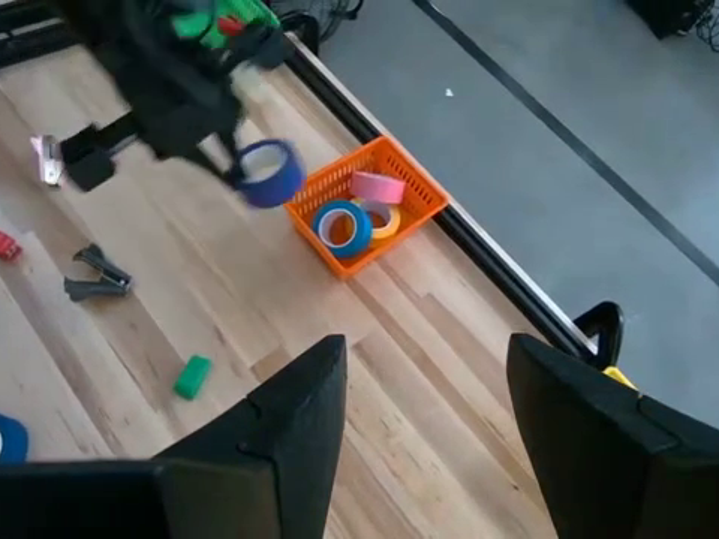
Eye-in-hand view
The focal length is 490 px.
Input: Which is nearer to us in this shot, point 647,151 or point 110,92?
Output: Point 110,92.
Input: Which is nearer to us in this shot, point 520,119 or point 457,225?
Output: Point 457,225.
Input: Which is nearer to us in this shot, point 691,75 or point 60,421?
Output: Point 60,421.
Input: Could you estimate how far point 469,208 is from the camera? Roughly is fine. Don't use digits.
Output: One hundred sixty-seven centimetres.
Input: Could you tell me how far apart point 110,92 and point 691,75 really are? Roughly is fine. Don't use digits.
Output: Two hundred sixty centimetres.
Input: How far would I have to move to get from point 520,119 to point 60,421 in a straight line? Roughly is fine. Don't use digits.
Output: One hundred eighty-eight centimetres.
